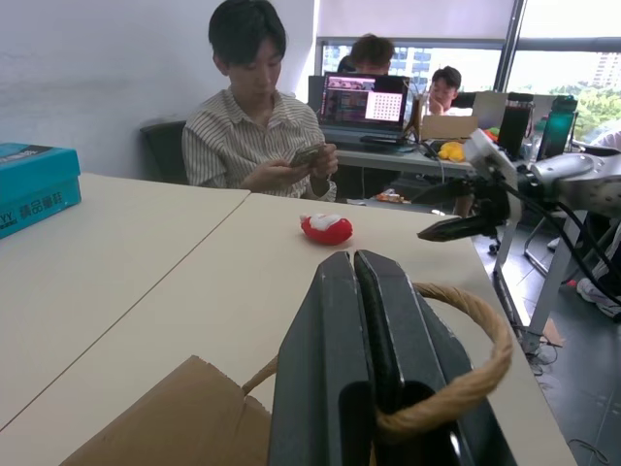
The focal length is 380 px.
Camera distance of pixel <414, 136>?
Maybe 1536mm.
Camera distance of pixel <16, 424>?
Maybe 290mm.
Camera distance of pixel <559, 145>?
Maybe 1144mm.
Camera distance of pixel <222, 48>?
Maybe 965mm.
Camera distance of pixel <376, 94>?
Maybe 1563mm.
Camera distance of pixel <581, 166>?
Maybe 445mm.
